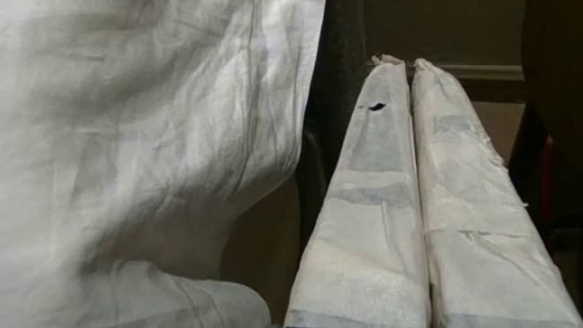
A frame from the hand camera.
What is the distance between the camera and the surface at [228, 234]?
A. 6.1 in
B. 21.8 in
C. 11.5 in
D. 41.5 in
C
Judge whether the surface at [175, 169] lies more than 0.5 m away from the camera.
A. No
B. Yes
A
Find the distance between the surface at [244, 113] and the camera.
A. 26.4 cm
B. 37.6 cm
A
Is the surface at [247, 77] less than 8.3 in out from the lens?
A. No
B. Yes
A
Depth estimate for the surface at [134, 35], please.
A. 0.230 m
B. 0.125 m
A
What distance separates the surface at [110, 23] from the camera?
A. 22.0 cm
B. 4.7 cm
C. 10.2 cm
A
